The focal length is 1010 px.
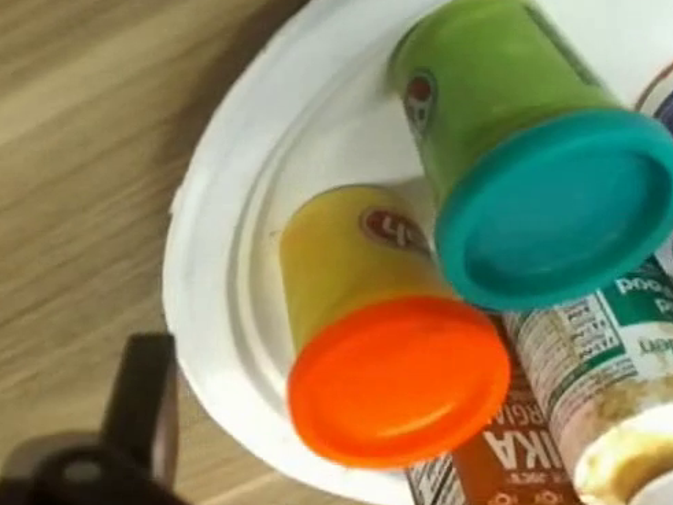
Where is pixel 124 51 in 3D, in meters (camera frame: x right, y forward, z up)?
(-0.048, 0.221, 0.045)

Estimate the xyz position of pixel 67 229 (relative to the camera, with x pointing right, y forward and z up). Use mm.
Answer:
(-69, 251, 6)

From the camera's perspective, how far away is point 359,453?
0.235 meters

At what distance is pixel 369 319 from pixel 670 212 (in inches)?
2.50

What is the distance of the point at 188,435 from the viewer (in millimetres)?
313

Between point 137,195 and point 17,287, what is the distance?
44 millimetres

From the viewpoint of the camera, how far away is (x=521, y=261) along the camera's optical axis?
20.7cm

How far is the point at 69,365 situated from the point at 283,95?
0.116 meters

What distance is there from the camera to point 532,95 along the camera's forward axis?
0.637ft

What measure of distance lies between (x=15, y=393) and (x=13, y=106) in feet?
0.323

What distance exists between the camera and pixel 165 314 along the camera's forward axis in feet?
0.821

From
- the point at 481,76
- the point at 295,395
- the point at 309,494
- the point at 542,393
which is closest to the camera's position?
the point at 481,76

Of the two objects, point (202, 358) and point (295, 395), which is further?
point (202, 358)

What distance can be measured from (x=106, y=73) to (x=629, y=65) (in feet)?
0.409

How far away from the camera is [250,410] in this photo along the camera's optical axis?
0.280m

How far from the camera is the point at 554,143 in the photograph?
0.185m

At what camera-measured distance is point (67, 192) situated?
244 millimetres

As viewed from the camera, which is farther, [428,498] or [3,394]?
[3,394]

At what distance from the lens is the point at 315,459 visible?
0.980ft

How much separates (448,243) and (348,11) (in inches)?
2.00

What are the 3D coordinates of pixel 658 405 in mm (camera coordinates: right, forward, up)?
(69, 224, -33)

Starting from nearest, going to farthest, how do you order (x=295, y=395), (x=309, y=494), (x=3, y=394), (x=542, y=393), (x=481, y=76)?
(x=481, y=76), (x=295, y=395), (x=542, y=393), (x=3, y=394), (x=309, y=494)

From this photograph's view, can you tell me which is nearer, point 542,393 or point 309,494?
point 542,393
